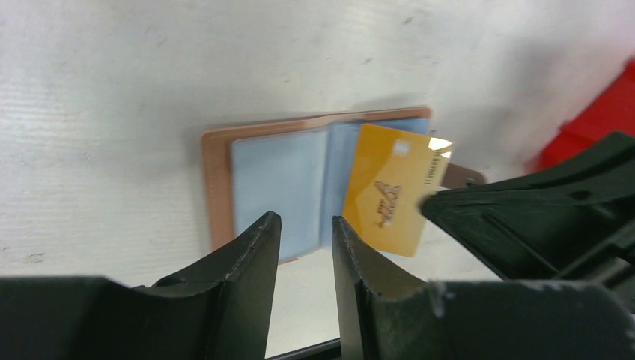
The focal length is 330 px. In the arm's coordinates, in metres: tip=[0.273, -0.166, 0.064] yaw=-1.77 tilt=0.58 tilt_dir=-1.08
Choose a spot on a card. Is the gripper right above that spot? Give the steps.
Card: pixel (402, 157)
Going straight down, the gripper lands at: (264, 168)
Gap right in the picture ≈ 0.075 m
Gap up in the picture ≈ 0.006 m
Picture right, in the arm's axes = (cos(yaw), sin(yaw)) = (cos(-1.77), sin(-1.77)) = (-0.198, -0.980)
Picture up, in the arm's axes = (-sin(yaw), cos(yaw)) = (0.980, -0.198)
Move = gap right × picture right + gap up × picture up = 0.075 × (-0.198, -0.980) + 0.006 × (0.980, -0.198) = (-0.009, -0.075) m
Goal = tip + move = (0.273, -0.166) + (-0.009, -0.075) = (0.264, -0.241) m
Length of the move = √((-0.009)² + (-0.075)²) = 0.076 m
Lined up (within 0.02 m)? 0.076 ≥ 0.02, so no
